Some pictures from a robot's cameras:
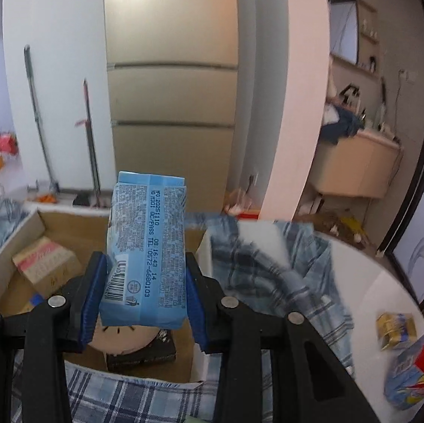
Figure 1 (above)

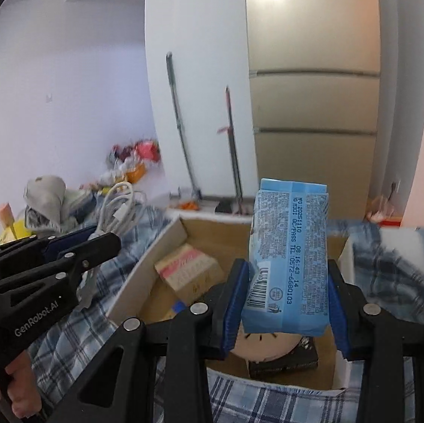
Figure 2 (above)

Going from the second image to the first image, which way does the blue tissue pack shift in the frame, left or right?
Left.
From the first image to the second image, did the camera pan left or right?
Left.
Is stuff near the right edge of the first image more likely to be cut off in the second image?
Yes.
